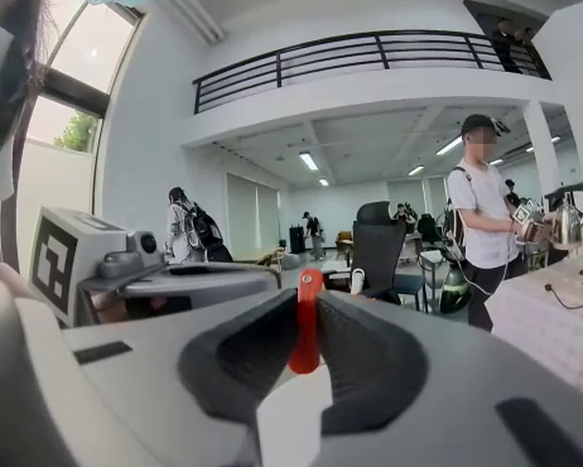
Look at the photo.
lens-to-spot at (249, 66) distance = 7.7 ft
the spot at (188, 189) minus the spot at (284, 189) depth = -9.4 ft
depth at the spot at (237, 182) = 14.4 ft
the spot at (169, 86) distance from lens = 7.2 ft
